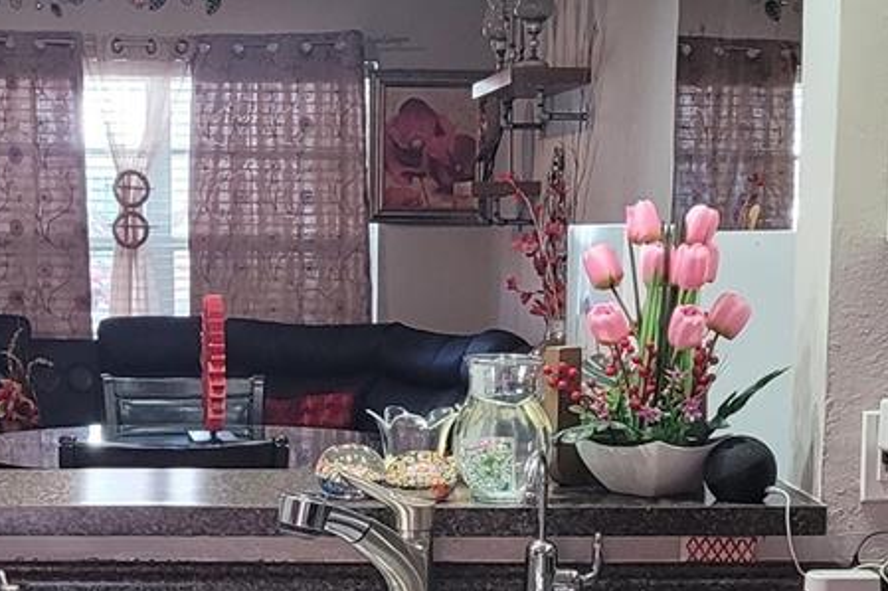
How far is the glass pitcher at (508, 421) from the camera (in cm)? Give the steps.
Edges: (507, 353), (499, 508)
Physical size: about 22.0 cm
Size in pixels = sqrt((507 - 499)^2 + (508 - 353)^2) = 155 px
Focal length: about 2280 px
Distance from the camera = focal length * physical size / size in pixels = 2280 * 22.0 / 155 = 323.6 cm
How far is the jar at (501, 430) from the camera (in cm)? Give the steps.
Edges: (503, 352), (503, 508)
Physical size: about 22.1 cm
Size in pixels = 508 - 352 = 156 px
Distance from the camera = focal length * physical size / size in pixels = 2280 * 22.1 / 156 = 323.0 cm
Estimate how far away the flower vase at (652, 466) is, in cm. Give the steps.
Edges: (574, 447), (712, 453)
Physical size: about 19.9 cm
Size in pixels = sqrt((712 - 574)^2 + (453 - 447)^2) = 138 px
Distance from the camera = focal length * physical size / size in pixels = 2280 * 19.9 / 138 = 328.8 cm
